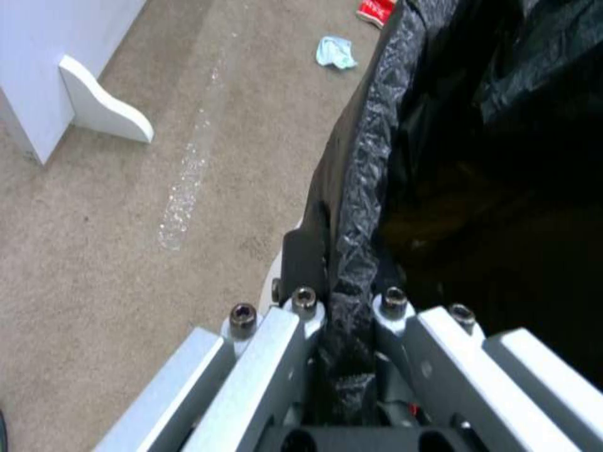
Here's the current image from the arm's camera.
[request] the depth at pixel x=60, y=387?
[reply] About 16.7 in.
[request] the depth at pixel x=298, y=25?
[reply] About 36.6 in.
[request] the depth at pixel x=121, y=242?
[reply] About 20.7 in.
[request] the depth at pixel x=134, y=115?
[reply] About 23.2 in.
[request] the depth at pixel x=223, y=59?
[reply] About 30.7 in.
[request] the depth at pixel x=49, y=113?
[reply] About 20.4 in.
